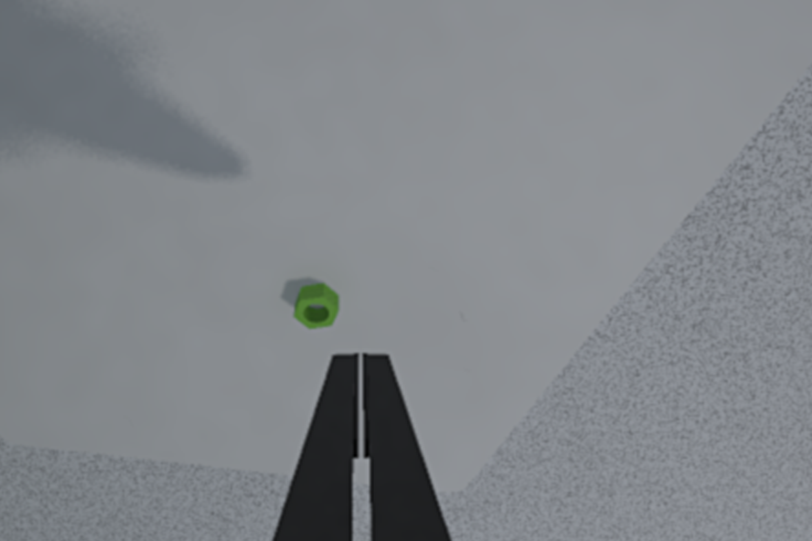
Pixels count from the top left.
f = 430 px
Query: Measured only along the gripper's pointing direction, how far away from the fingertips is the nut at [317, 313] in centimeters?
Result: around 7.1 cm
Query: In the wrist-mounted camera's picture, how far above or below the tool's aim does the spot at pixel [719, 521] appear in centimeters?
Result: down 31.0 cm
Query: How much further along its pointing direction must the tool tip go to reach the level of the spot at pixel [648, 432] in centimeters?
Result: around 8.9 cm
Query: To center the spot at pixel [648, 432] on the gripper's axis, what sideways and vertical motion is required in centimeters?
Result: right 19.3 cm, down 17.1 cm
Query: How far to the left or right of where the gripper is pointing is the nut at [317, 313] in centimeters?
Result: left 2.1 cm
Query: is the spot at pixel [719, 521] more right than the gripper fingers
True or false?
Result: true
